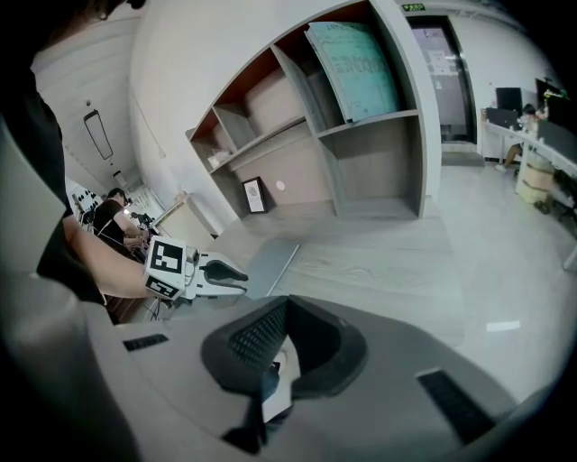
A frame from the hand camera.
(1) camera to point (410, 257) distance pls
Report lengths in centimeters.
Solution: Close to 24.3 cm.
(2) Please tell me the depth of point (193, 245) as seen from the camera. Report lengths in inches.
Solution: Close to 41.7 in.
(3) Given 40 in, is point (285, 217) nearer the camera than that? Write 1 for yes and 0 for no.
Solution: 1
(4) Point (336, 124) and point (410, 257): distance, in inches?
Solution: The distance is about 17.2 in.
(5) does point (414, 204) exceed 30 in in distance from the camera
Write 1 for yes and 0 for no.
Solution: 0
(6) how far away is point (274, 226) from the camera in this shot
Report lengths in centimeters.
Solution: 60.2 cm, roughly.
